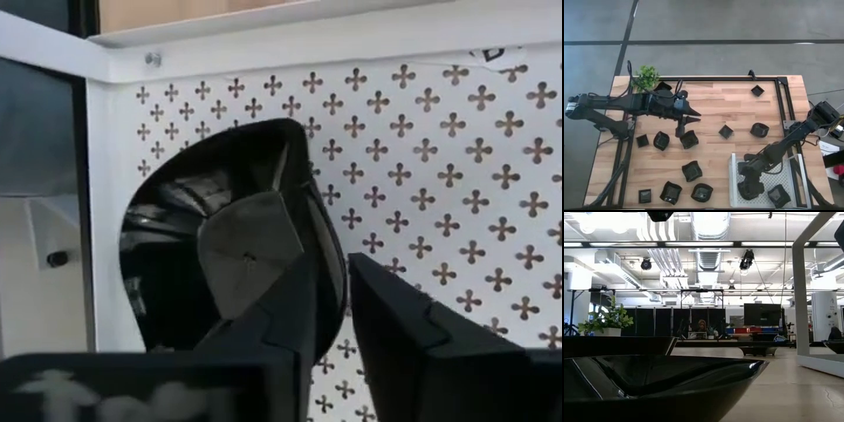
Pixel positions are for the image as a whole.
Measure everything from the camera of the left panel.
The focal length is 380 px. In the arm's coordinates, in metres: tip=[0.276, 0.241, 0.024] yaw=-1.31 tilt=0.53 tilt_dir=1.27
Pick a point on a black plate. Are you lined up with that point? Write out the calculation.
Black plate: pixel (212, 234)
Going straight down, the gripper lands at: (369, 255)
Error right in the image ≈ -0.055 m
Error up in the image ≈ 0.005 m
Image right, in the arm's axes = (cos(yaw), sin(yaw)) = (cos(-1.31), sin(-1.31)) = (0.258, -0.966)
Image up, in the arm's axes = (-sin(yaw), cos(yaw)) = (0.966, 0.258)
Move = error right × image right + error up × image up = -0.055 × (0.258, -0.966) + 0.005 × (0.966, 0.258) = (-0.009, 0.054) m
Target = tip + move = (0.276, 0.241) + (-0.009, 0.054) = (0.267, 0.295) m
Distance to move = √((-0.009)² + 0.054²) = 0.055 m
Lined up (within 0.02 m)? 0.055 ≥ 0.02, so no
